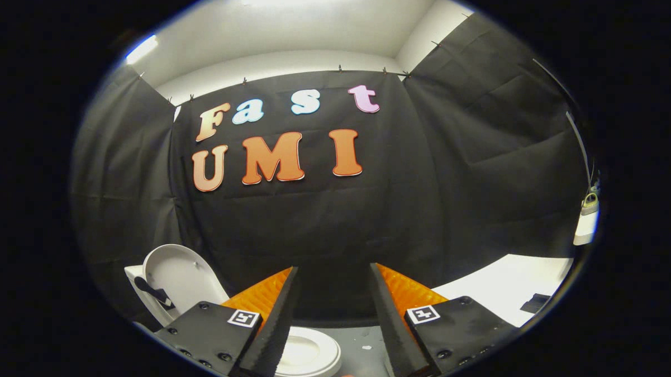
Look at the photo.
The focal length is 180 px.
The depth at the spot at pixel (419,118) is one hundred seventeen centimetres.
From the lens, the spot at pixel (229,226) is about one hundred fourteen centimetres away.
The 3D distance between the spot at pixel (358,136) and the spot at pixel (229,226) comes to one hundred twenty centimetres.
A straight line from the spot at pixel (205,160) to the spot at pixel (237,209) would be fifty-six centimetres long.
